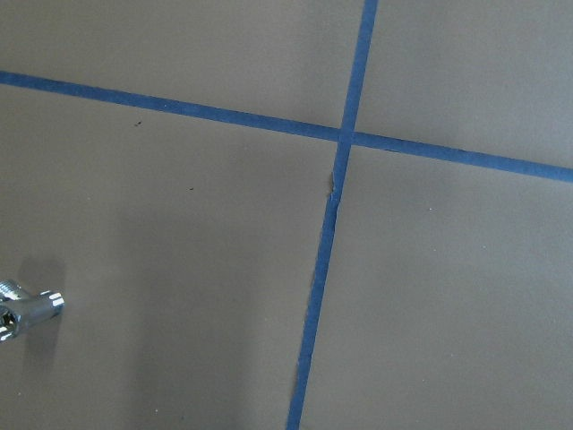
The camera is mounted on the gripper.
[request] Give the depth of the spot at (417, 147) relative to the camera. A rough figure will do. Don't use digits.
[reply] thirty-one centimetres
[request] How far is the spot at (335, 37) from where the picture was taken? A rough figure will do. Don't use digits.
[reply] thirty-one centimetres
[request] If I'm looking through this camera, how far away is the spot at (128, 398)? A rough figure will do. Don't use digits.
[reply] thirty-two centimetres
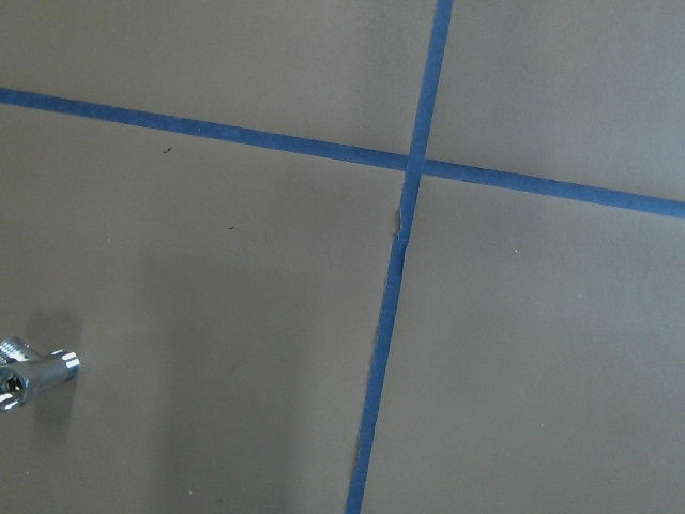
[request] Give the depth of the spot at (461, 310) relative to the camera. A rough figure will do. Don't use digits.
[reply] thirty-two centimetres
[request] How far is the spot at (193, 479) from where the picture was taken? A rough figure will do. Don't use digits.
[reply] thirty-two centimetres
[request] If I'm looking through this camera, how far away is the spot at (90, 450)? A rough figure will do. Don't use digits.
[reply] thirty-two centimetres
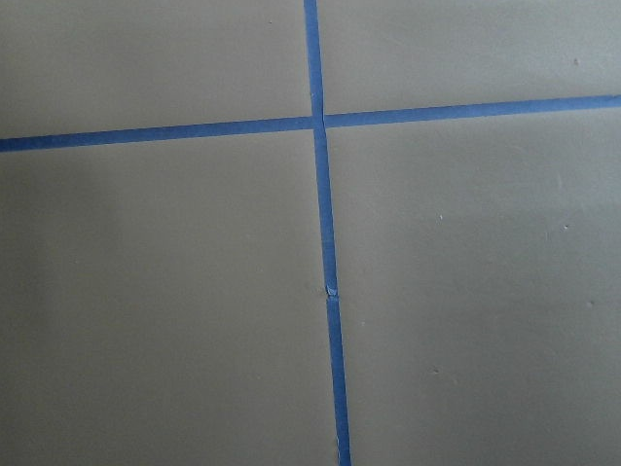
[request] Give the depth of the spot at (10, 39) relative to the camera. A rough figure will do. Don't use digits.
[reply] thirty-five centimetres
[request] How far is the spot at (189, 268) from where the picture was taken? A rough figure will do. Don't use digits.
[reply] thirty-five centimetres
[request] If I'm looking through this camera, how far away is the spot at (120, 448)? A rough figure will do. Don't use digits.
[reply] thirty-six centimetres
